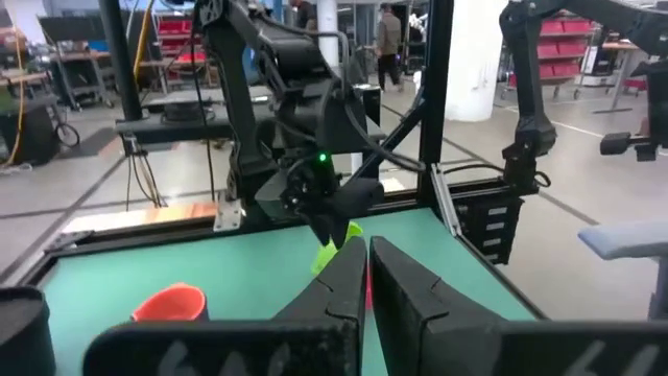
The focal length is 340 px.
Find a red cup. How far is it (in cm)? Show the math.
Pixel: (177, 303)
Edges: (144, 302), (205, 301)
Size in the image = sqrt((205 - 144)^2 + (302 - 301)^2) = 61 px
Actual size: about 7.8 cm
Depth = focal length * actual size / size in the image = 340 * 7.8 / 61 = 43.5 cm
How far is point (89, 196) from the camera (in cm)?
290.0
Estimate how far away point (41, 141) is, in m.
3.66
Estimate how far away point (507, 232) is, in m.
0.81
